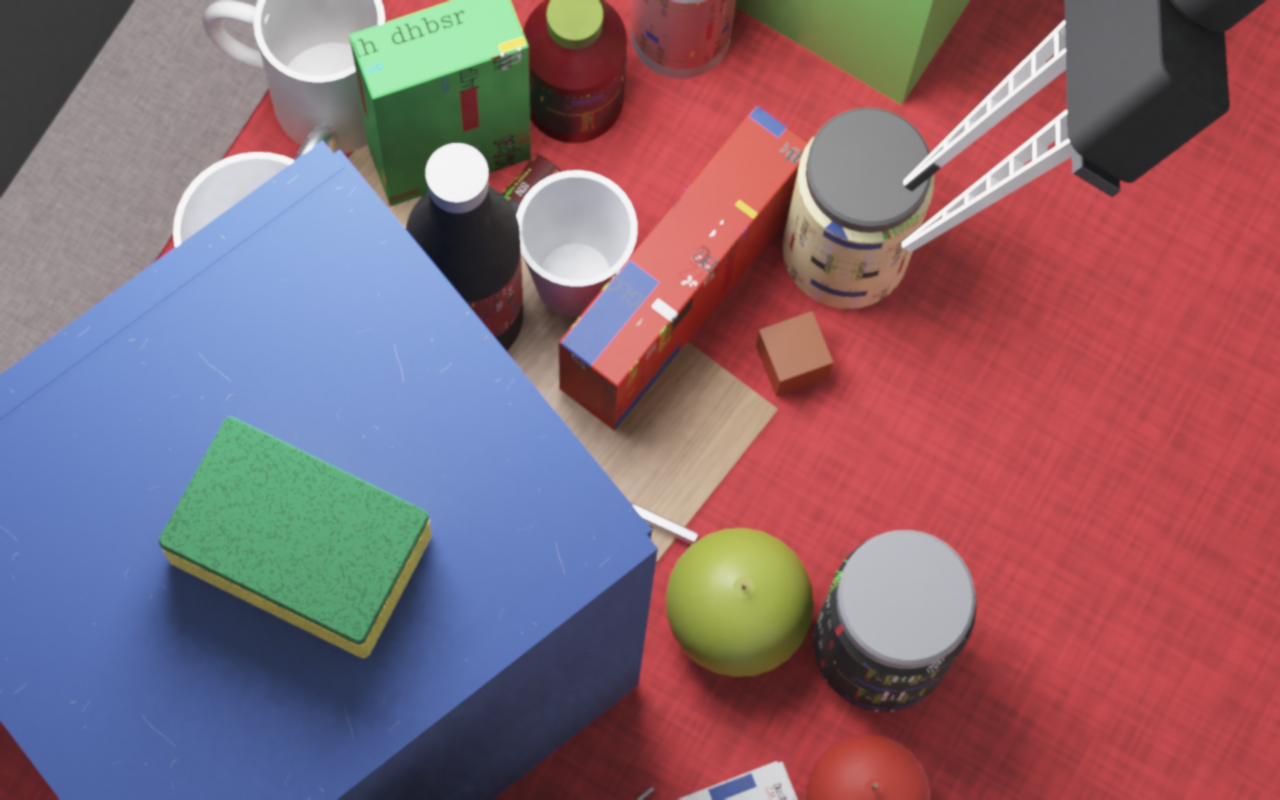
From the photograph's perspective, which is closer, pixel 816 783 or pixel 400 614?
pixel 400 614

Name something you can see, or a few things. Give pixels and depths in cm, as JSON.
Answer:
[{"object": "sponge", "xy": [296, 536], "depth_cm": 127.3}, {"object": "mug", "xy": [305, 51], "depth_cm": 172.2}]

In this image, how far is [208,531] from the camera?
1273 millimetres

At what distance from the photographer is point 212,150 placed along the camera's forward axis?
2350 mm

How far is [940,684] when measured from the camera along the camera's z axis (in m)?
1.64

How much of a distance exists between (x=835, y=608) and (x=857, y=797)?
0.343ft

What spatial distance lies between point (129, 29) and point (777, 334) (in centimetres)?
90.4

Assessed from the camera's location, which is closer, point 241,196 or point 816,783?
point 816,783

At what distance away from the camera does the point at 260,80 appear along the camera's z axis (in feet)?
7.76

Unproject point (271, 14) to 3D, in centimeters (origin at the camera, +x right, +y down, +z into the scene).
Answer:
(-20.2, -21.2, 164.0)

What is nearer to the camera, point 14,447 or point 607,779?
point 14,447

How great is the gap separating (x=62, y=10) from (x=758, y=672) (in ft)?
3.05

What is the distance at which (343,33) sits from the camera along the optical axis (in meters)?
1.71

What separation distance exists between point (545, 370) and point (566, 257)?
0.07 metres

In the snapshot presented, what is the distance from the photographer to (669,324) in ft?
5.23

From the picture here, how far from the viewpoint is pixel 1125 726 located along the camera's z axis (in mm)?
1633

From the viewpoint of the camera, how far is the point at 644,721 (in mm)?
1627

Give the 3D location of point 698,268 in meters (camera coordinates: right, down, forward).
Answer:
(0.031, -0.070, 1.600)
